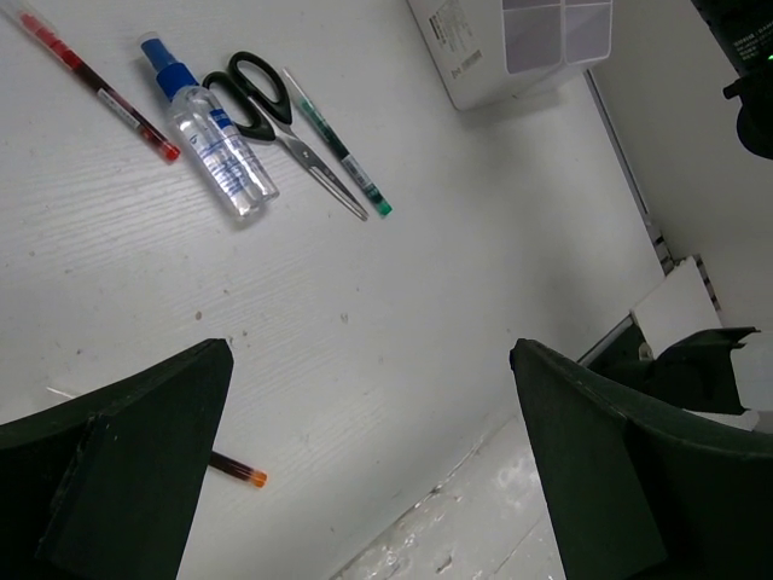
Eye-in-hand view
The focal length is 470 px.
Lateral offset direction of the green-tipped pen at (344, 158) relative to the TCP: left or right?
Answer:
left
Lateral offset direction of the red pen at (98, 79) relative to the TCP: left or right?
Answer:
left
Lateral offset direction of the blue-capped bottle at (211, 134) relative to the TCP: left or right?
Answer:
left
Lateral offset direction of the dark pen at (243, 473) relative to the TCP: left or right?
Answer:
left
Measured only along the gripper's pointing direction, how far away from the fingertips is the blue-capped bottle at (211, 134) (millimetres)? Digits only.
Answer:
200
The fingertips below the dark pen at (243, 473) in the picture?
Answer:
no
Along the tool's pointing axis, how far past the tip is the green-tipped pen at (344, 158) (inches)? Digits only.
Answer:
9.9
